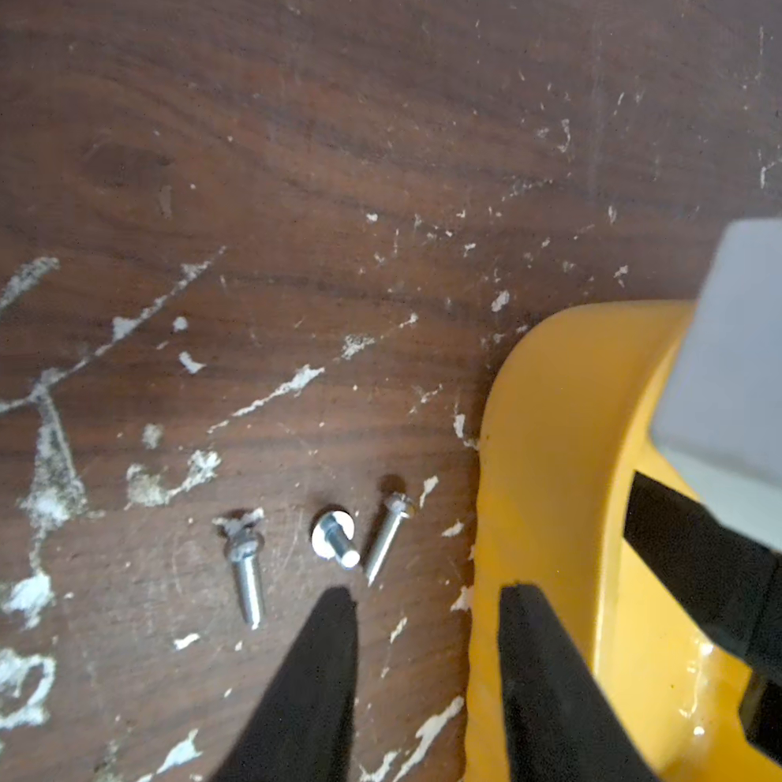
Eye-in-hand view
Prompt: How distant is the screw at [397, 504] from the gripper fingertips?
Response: approximately 0.058 meters

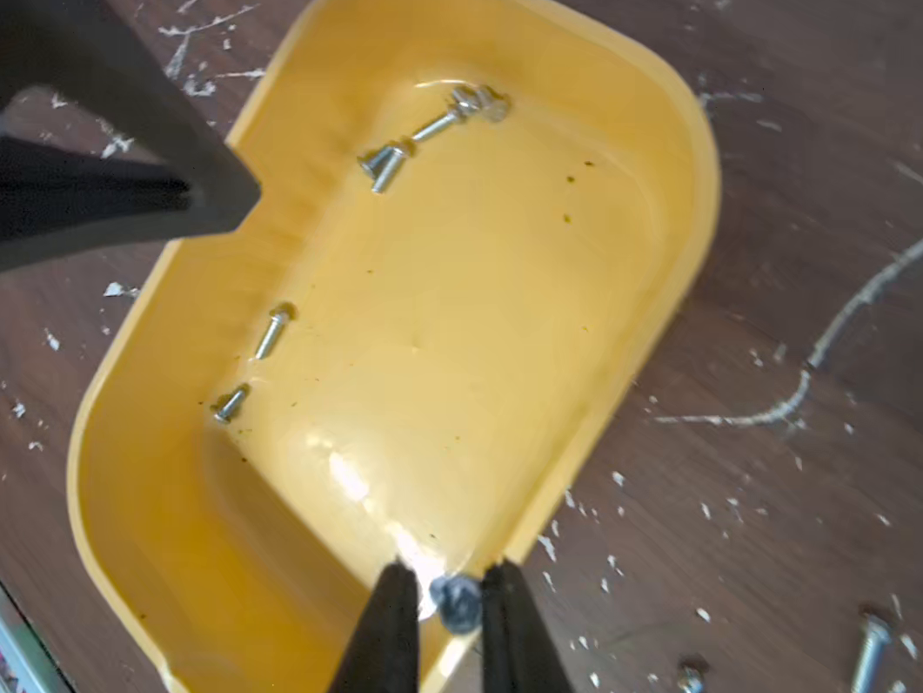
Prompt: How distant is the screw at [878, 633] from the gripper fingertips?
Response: approximately 0.177 meters

